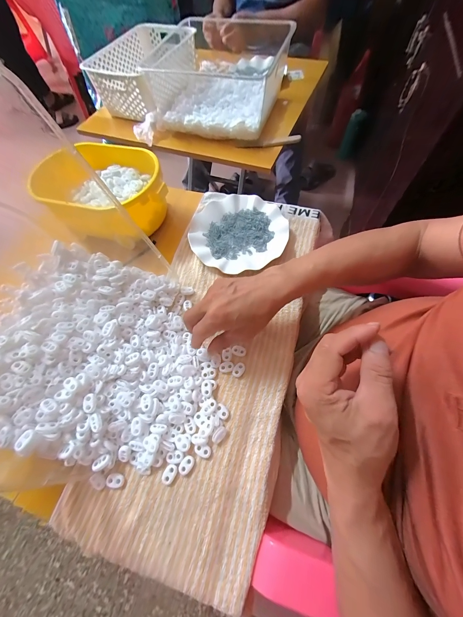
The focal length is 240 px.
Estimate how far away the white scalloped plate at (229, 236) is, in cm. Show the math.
Edge pixels: (187, 233), (289, 233)
True size ~ 19.9 cm
Size in the image = 289 - 187 = 102 px
Distance = focal length * true size / size in the image = 240 * 19.9 / 102 = 46.8 cm
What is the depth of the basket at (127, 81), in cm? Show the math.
Edge pixels: (96, 95), (194, 28)
True size ~ 35.4 cm
Size in the image = sqrt((194 - 96)**2 + (95 - 28)**2) = 119 px
Distance = focal length * true size / size in the image = 240 * 35.4 / 119 = 71.4 cm
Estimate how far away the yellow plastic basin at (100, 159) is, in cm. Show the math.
Edge pixels: (29, 190), (167, 190)
True size ~ 27.1 cm
Size in the image = 167 - 29 = 138 px
Distance = focal length * true size / size in the image = 240 * 27.1 / 138 = 47.1 cm
